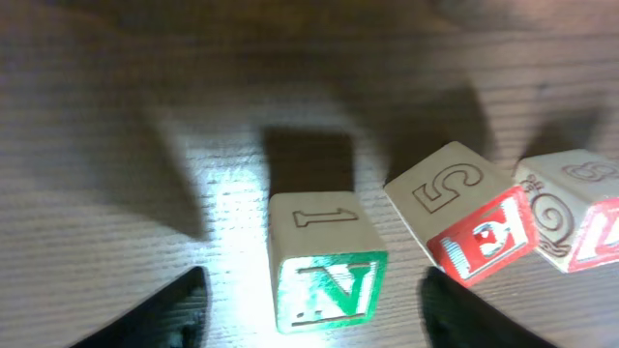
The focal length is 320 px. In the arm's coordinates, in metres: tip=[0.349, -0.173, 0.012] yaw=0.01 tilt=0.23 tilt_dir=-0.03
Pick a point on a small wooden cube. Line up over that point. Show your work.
Small wooden cube: pixel (327, 250)
Spot straight below the gripper: (308, 285)
Gap right in the picture ≈ 0.003 m
Gap up in the picture ≈ 0.020 m
Picture right, in the arm's axes = (cos(yaw), sin(yaw)) = (cos(0.01), sin(0.01)) = (1.000, 0.010)
Picture up, in the arm's axes = (-sin(yaw), cos(yaw)) = (-0.010, 1.000)
Move = gap right × picture right + gap up × picture up = 0.003 × (1.000, 0.010) + 0.020 × (-0.010, 1.000) = (0.003, 0.020) m
New position = tip + move = (0.349, -0.173) + (0.003, 0.020) = (0.352, -0.153) m
Distance to move = √(0.003² + 0.020²) = 0.02022 m
Lined up before moving (within 0.02 m)? 0.02022 ≥ 0.02, so no
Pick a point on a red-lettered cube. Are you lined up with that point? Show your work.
Red-lettered cube: pixel (568, 179)
Spot straight below the gripper: (308, 285)
Gap right in the picture ≈ 0.091 m
Gap up in the picture ≈ 0.025 m
Picture right, in the arm's axes = (cos(yaw), sin(yaw)) = (cos(0.01), sin(0.01)) = (1.000, 0.010)
Picture up, in the arm's axes = (-sin(yaw), cos(yaw)) = (-0.010, 1.000)
Move = gap right × picture right + gap up × picture up = 0.091 × (1.000, 0.010) + 0.025 × (-0.010, 1.000) = (0.091, 0.026) m
New position = tip + move = (0.349, -0.173) + (0.091, 0.026) = (0.440, -0.147) m
Distance to move = √(0.091² + 0.026²) = 0.095 m
Lined up (within 0.02 m)? 0.095 ≥ 0.02, so no
